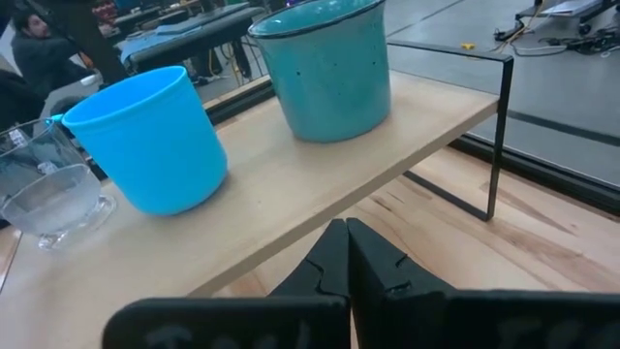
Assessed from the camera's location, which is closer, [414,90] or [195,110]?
[195,110]

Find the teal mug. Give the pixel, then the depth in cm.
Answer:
(325,66), 22.4 cm

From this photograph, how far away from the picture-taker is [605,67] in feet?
6.47

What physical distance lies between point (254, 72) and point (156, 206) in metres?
1.34

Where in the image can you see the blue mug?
(146, 138)

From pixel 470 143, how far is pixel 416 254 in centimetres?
19.2

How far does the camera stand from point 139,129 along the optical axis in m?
0.20

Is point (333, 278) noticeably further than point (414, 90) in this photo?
No

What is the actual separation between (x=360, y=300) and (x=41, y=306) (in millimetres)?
235

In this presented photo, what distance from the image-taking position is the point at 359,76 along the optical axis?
0.768 ft

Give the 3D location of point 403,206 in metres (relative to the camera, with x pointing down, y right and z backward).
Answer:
(0.036, 0.113, -0.385)

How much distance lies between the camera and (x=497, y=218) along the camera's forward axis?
334 mm

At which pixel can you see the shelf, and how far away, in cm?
[320, 179], 23.5 cm

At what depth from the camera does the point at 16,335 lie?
0.630ft

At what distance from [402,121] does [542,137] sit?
1.82m

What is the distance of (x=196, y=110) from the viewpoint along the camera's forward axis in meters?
0.23

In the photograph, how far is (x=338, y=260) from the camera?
74 mm

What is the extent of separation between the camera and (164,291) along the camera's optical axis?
18.9 cm

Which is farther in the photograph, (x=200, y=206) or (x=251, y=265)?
(x=200, y=206)

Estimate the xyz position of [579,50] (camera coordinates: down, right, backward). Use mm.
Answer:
(-893, 1906, -2207)
